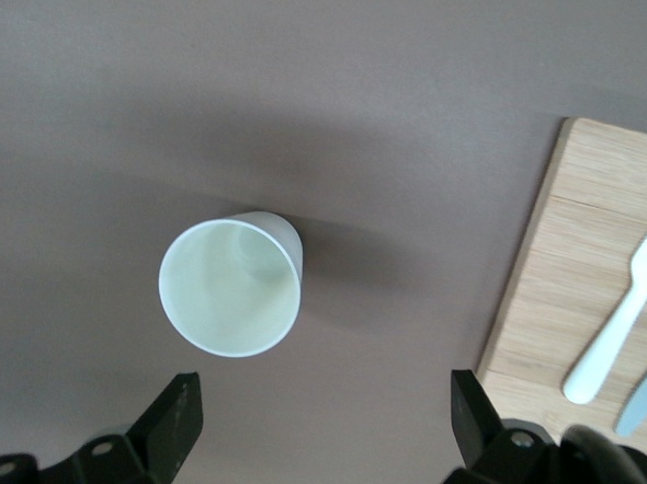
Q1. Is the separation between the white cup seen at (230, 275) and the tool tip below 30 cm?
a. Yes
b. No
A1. a

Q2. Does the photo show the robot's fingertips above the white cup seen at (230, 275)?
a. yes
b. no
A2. b

